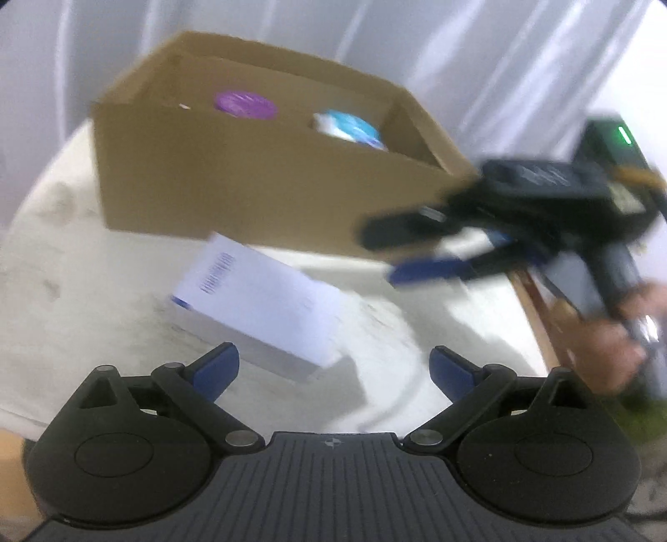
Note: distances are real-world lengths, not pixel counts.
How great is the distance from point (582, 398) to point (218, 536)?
9.1 cm

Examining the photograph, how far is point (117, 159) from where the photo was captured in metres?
0.173

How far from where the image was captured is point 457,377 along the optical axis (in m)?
0.106

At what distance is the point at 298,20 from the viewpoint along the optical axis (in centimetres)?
42.5

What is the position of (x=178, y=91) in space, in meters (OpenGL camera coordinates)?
(-0.219, 0.249, -0.335)

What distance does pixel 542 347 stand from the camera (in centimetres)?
34.8

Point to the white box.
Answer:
(259, 304)

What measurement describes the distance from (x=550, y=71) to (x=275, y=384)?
2.623 feet

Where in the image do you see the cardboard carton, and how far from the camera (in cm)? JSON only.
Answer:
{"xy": [250, 187], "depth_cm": 22.7}

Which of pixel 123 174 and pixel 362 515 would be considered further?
pixel 123 174

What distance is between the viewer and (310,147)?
0.696ft

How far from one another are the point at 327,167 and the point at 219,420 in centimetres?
20.0

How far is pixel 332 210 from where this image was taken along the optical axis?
10.30 inches

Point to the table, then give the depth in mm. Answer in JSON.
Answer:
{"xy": [75, 267], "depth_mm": 178}

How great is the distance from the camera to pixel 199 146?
18.9 cm

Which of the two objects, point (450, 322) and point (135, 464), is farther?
point (450, 322)

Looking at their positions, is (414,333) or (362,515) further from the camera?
(414,333)

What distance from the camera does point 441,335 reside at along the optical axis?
0.294 metres

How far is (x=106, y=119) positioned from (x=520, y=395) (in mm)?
260

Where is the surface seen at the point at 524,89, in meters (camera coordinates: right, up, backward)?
(0.420, 0.427, -0.546)
